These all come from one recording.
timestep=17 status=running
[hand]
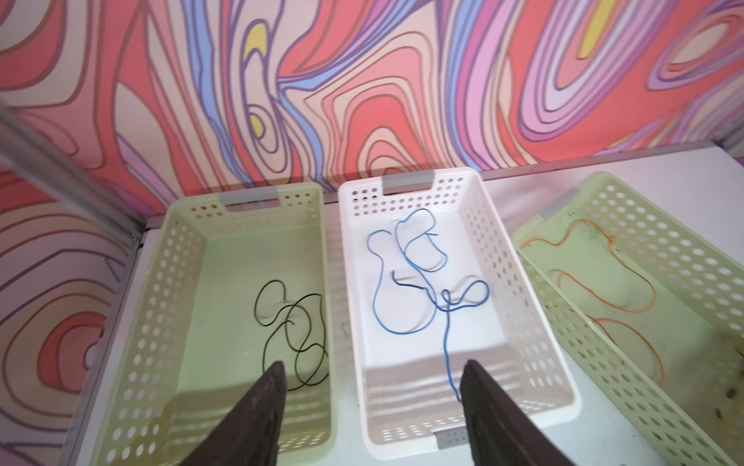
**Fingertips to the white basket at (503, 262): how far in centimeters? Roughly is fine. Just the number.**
29

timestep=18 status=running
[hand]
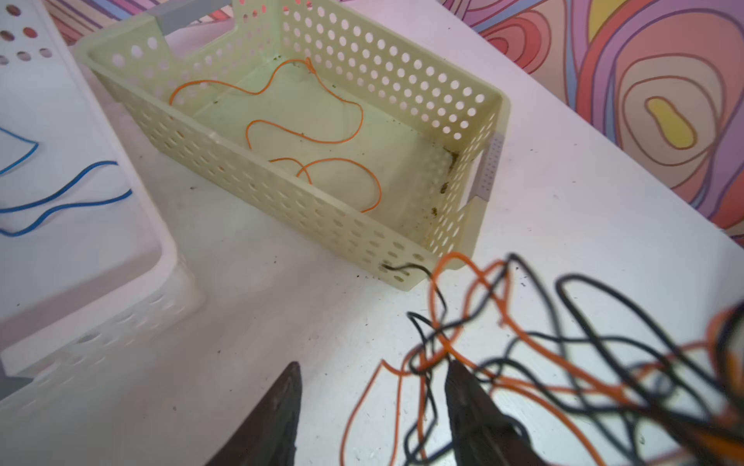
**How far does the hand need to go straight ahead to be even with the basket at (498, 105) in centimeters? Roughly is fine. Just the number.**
22

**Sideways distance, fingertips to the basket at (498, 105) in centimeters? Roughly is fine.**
right 13

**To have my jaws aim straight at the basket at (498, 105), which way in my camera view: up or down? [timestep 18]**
up

